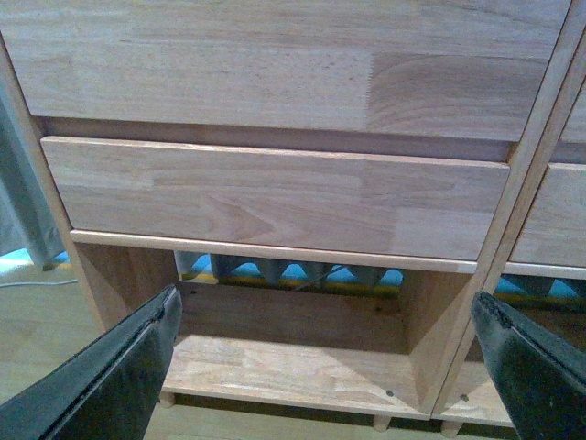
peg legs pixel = [381, 423]
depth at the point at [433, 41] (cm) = 33.6
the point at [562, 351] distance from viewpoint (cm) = 7.5
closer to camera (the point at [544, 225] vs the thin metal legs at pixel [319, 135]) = Can't see any thin metal legs.
